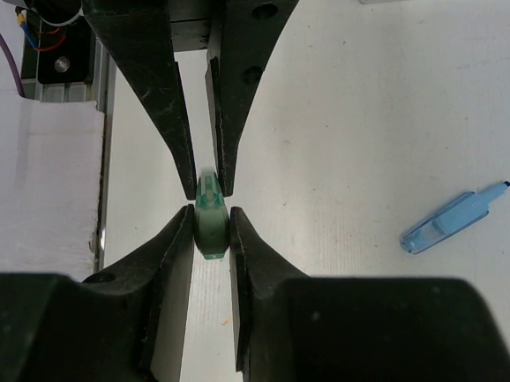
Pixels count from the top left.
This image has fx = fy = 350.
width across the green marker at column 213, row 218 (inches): 0.5
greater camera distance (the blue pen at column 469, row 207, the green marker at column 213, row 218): blue pen
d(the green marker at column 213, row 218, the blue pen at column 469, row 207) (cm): 30.5
